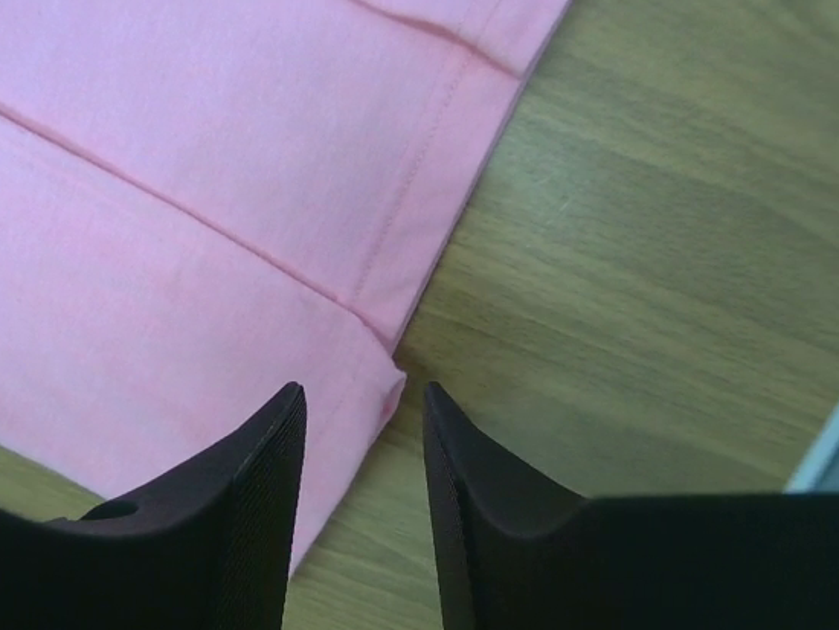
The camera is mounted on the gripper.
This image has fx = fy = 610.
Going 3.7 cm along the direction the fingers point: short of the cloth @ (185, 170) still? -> Yes
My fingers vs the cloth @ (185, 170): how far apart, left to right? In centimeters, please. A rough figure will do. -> 6 cm left
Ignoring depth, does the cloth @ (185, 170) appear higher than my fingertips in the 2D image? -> Yes
